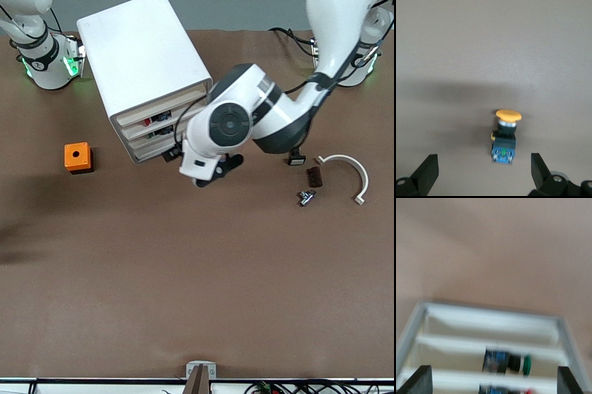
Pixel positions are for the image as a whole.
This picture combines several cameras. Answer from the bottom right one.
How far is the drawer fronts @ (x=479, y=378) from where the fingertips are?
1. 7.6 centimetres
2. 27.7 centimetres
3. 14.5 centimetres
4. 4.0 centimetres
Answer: 3.
